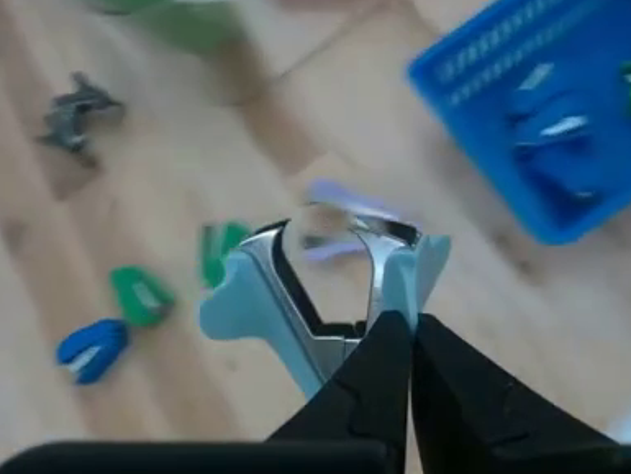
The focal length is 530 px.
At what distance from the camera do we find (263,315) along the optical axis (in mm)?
145

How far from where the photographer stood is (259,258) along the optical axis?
14.4cm

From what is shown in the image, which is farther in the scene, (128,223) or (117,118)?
(117,118)

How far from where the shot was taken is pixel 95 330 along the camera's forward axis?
1.024 ft

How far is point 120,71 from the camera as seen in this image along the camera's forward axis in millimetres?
382

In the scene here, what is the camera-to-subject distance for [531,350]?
0.26 metres

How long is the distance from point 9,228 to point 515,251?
0.33 metres

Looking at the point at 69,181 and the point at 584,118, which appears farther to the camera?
the point at 69,181

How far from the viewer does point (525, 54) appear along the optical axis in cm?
28.8

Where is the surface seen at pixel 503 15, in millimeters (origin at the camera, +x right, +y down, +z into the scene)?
(93, -109, 255)

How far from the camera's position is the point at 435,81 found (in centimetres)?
26.6

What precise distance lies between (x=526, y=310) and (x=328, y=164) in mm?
139

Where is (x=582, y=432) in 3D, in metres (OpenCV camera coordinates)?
(0.030, 0.022, 0.058)

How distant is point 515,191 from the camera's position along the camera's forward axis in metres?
0.23

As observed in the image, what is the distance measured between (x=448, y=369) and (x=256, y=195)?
260 millimetres

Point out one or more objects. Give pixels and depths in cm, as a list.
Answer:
- pale-blue staple remover [323, 281]: 29.9 cm

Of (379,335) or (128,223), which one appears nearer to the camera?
(379,335)

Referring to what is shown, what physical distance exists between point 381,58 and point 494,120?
83mm
